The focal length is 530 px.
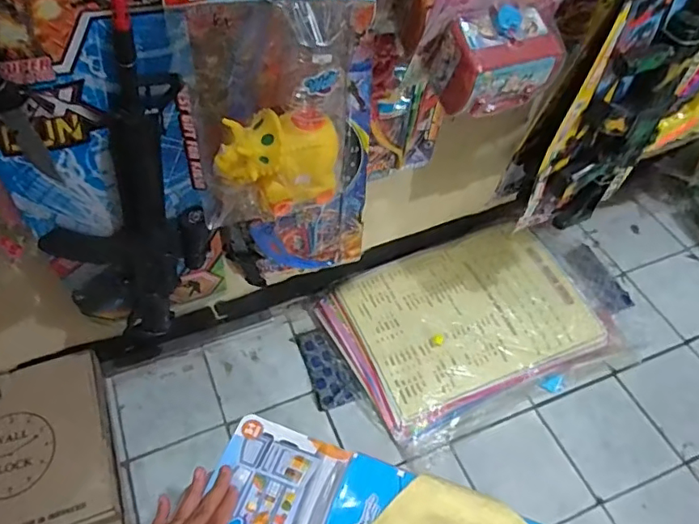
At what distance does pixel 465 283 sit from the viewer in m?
1.21

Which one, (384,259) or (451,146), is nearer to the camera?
(451,146)

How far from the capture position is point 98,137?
579mm

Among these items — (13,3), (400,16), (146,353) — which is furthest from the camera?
(146,353)

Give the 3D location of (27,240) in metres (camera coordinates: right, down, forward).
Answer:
(-0.426, -0.028, 0.663)

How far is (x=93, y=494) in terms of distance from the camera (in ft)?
2.86

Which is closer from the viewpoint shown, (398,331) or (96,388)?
(96,388)

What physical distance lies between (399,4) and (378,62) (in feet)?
0.31

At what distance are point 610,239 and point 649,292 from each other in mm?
156

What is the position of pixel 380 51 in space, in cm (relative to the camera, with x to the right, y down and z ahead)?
(4.1, -28.3, 71.2)

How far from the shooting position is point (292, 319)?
1.19m

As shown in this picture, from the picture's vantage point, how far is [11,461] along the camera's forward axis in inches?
34.44

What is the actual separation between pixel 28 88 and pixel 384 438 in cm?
84.7

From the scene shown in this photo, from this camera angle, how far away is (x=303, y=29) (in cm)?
51.1

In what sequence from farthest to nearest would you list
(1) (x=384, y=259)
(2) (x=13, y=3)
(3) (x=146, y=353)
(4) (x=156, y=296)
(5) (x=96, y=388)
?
(1) (x=384, y=259) → (3) (x=146, y=353) → (5) (x=96, y=388) → (4) (x=156, y=296) → (2) (x=13, y=3)

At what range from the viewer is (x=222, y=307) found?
3.727 ft

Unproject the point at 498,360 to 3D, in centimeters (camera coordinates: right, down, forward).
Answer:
(30.4, 20.2, 111.0)

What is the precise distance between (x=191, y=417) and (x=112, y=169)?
0.62m

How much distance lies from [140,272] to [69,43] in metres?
0.36

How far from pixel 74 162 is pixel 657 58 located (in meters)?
0.69

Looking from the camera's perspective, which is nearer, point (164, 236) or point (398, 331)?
point (164, 236)

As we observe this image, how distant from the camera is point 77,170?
606 millimetres

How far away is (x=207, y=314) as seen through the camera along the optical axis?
1121 millimetres
